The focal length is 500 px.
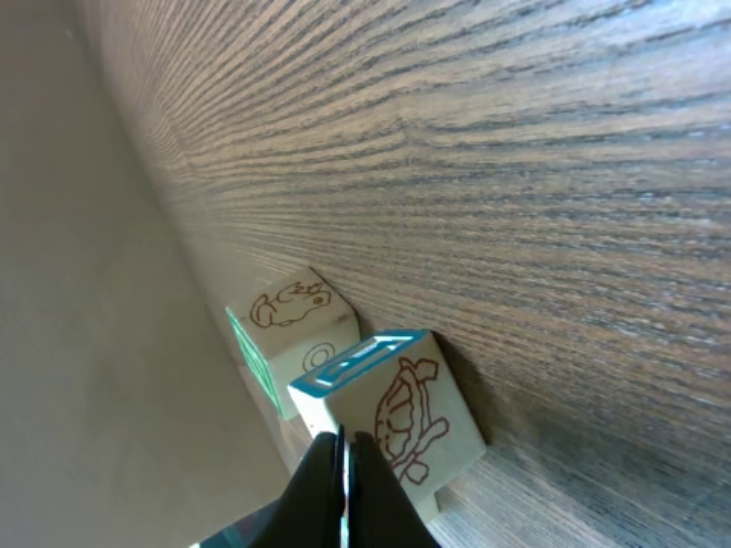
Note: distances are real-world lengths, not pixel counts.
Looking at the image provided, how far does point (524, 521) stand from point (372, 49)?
10.5 centimetres

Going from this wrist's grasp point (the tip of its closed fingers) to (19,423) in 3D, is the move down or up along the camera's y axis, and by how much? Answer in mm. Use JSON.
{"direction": "down", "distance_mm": 109}

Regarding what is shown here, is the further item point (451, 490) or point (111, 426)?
point (111, 426)

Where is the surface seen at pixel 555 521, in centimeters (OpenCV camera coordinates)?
(3.9, 5.1, 10.2)

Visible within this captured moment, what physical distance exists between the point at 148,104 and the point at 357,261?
8.85 inches

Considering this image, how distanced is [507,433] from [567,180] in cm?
6.0

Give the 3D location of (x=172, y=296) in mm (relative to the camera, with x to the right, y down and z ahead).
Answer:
(-198, 23, 498)

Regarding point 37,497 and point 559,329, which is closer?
point 559,329

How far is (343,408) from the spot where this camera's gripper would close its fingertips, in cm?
0.8

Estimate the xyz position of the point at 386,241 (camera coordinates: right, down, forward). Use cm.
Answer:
(0.4, -0.7, 10.9)

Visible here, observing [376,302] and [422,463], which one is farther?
[376,302]

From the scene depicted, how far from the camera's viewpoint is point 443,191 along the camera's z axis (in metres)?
0.084

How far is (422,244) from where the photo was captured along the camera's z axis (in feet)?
0.318

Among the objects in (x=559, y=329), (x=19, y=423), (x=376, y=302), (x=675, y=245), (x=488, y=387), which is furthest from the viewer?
(x=19, y=423)

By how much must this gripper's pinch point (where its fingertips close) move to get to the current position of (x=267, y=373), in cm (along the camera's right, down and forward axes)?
(-2.3, -0.7, 4.3)

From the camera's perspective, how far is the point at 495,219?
76 mm

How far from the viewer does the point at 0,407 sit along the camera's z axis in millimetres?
448

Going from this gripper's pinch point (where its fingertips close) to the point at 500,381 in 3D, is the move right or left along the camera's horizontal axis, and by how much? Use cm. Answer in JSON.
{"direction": "right", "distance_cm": 3.0}

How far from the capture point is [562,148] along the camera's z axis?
0.060 meters

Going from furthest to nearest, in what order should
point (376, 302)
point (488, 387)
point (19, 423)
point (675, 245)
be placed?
point (19, 423), point (376, 302), point (488, 387), point (675, 245)

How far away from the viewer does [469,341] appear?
98 millimetres

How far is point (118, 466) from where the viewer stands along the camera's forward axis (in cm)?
50.1

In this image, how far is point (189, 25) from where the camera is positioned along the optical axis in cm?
15.6

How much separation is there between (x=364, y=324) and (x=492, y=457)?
50 mm

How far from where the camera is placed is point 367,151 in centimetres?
9.8

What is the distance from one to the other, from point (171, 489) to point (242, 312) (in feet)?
1.552
